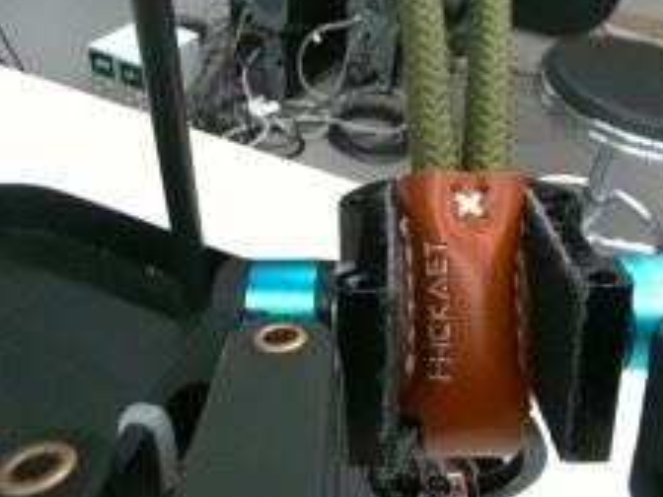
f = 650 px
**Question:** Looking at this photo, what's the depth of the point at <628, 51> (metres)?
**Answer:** 0.985 metres.

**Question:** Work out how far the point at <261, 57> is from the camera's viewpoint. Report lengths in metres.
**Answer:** 1.622 metres.

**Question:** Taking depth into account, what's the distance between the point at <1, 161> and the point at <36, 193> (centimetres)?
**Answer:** 8.3 centimetres.

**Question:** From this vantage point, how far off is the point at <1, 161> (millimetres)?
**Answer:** 363 millimetres.

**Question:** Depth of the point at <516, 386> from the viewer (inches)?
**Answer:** 3.3 inches.

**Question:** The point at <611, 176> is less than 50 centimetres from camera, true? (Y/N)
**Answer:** N.

